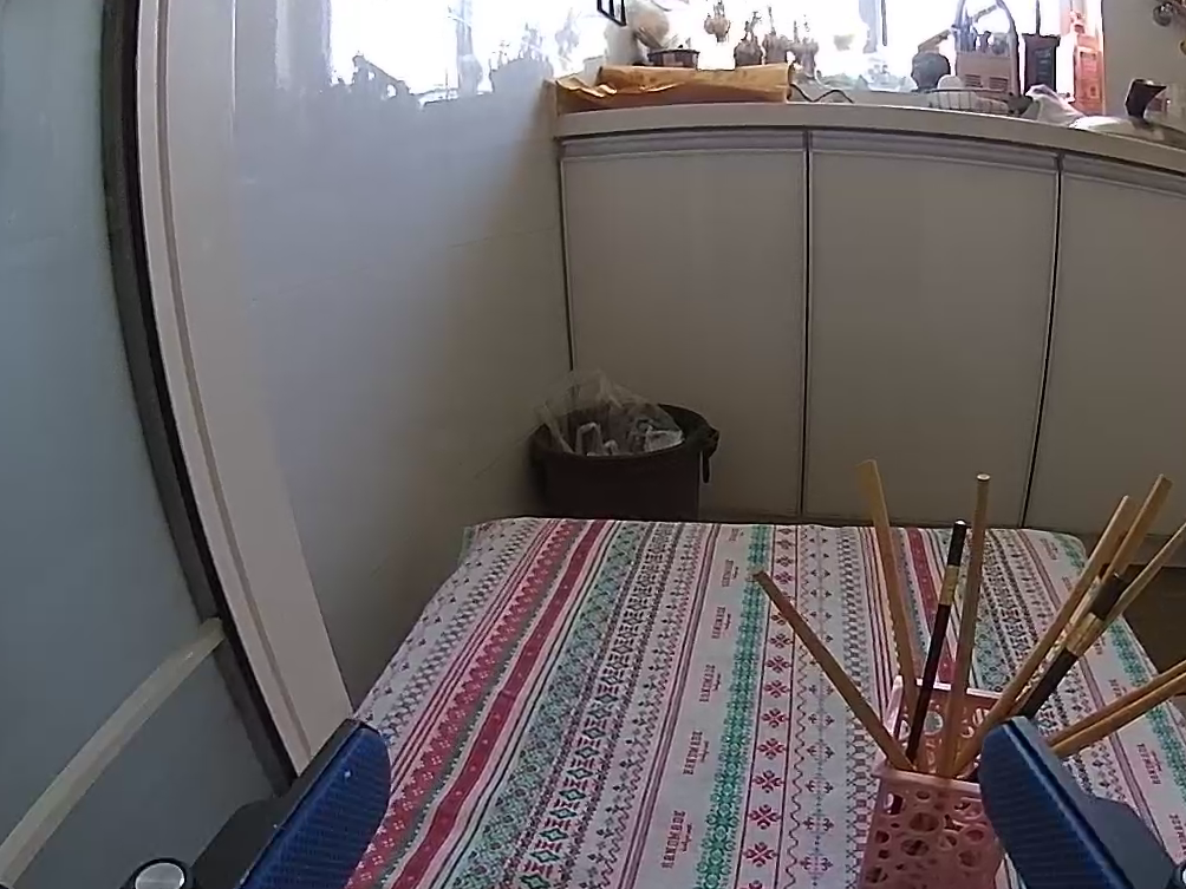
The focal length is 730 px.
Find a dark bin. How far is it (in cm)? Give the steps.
Position in the image: (645, 487)
Edge pixels: (532, 462), (709, 462)
Size in the image = 709 - 532 = 177 px
Physical size ~ 26.3 cm
Depth = focal length * physical size / size in the image = 730 * 26.3 / 177 = 108.5 cm
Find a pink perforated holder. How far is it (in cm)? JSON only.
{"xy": [934, 860], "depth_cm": 31.2}
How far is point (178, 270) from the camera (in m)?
0.285
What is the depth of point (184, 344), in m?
0.299
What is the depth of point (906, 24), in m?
1.391
